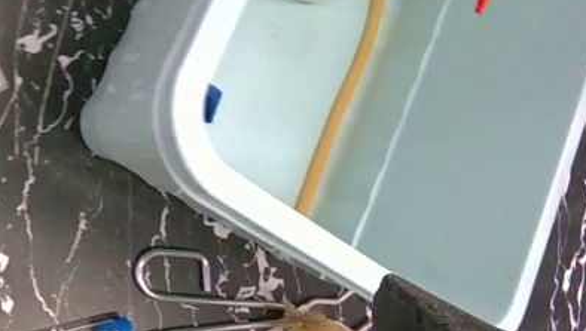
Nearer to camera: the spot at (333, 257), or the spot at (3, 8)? the spot at (333, 257)
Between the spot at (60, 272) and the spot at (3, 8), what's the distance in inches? 5.3 inches
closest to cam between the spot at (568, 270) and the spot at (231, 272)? the spot at (231, 272)
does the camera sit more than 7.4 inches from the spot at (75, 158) yes
